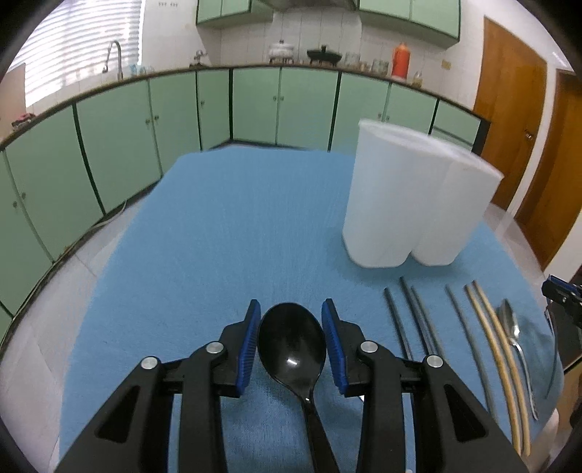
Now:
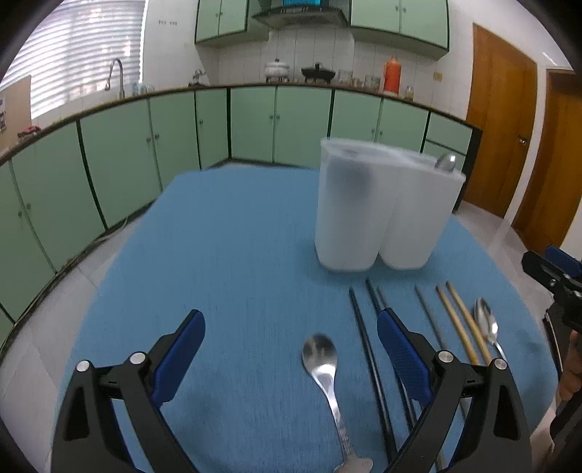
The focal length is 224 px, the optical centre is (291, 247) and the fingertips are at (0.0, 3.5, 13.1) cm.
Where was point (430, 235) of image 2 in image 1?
[464, 232]
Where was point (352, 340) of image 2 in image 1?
[391, 345]
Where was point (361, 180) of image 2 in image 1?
[409, 171]
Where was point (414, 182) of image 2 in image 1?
[458, 176]
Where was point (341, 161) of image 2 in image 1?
[392, 145]
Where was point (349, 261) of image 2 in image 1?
[383, 257]
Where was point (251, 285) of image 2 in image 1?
[277, 280]
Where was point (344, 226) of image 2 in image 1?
[385, 219]
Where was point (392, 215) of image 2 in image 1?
[432, 209]
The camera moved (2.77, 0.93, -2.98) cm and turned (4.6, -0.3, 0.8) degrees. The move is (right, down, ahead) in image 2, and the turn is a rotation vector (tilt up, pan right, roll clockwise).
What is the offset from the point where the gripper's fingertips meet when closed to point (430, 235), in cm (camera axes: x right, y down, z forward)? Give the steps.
Same point in image 1: (464, 232)
Lens distortion: too large to triangulate
Depth by eye: about 21.0 cm
Right of the camera: about 15.3 cm
Down from the camera: about -1.4 cm
From the fingertips = (right, down, depth) - fingertips = (15.3, -1.4, 21.0) - (0.0, 3.5, 13.1) = (15.3, -4.9, 7.9) cm
Would the fingertips close on that exact spot? no
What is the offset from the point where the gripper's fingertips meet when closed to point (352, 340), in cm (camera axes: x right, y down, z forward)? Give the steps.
Same point in image 1: (391, 345)
Lens distortion: too large to triangulate
Depth by eye: about 16.9 cm
Right of the camera: about 5.0 cm
Down from the camera: about 7.7 cm
From the fingertips = (right, down, depth) - fingertips = (5.0, 7.7, 16.9) - (0.0, 3.5, 13.1) = (5.0, 4.2, 3.8) cm
Would the fingertips close on that exact spot? no
